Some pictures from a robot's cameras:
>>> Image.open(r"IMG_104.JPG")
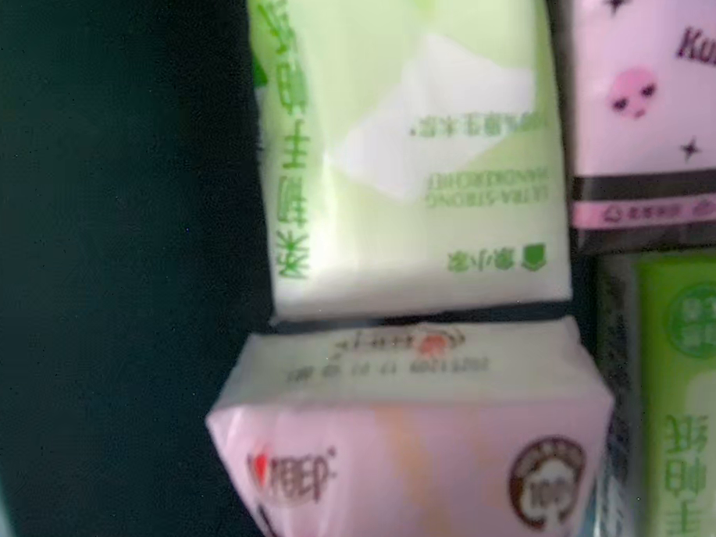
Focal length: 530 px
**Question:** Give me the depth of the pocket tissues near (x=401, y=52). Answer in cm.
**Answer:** 7.6 cm.

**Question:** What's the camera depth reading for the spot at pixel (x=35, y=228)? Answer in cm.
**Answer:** 6.8 cm.

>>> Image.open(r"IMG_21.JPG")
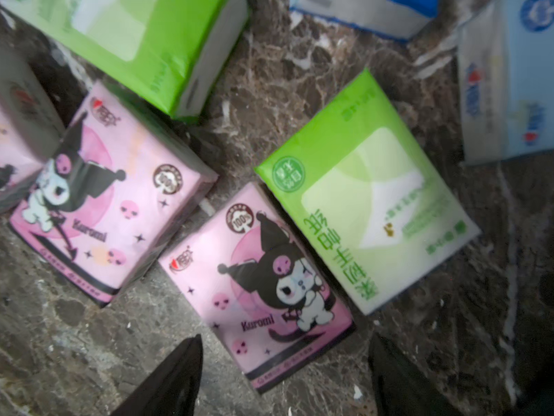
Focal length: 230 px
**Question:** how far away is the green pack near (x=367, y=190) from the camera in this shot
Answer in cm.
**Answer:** 8.4 cm.

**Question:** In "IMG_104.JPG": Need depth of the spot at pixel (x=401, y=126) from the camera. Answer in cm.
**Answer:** 7.8 cm.

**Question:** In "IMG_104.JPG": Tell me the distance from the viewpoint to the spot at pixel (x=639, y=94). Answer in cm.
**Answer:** 7.5 cm.

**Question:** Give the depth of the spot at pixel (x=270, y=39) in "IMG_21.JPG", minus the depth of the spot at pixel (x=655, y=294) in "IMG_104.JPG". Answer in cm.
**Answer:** 2.5 cm.

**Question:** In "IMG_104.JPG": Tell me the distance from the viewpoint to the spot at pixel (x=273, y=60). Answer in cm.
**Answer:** 8.0 cm.

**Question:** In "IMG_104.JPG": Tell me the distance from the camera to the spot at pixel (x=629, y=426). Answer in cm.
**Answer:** 9.4 cm.

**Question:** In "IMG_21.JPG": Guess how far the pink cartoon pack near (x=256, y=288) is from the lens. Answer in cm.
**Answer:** 9.4 cm.

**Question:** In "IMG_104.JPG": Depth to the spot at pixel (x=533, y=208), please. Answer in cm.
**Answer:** 8.1 cm.

